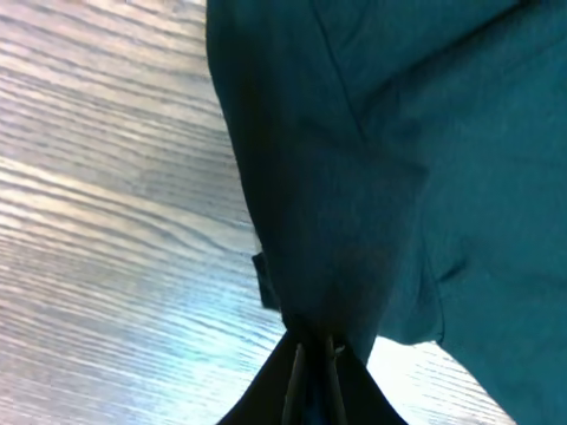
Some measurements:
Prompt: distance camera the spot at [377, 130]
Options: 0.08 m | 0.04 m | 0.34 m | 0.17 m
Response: 0.17 m

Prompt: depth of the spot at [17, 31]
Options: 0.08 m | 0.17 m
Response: 0.17 m

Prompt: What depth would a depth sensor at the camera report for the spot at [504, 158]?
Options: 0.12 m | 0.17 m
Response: 0.17 m

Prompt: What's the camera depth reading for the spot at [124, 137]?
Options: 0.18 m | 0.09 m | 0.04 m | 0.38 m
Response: 0.18 m

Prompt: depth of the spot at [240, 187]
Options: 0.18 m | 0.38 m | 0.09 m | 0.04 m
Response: 0.18 m

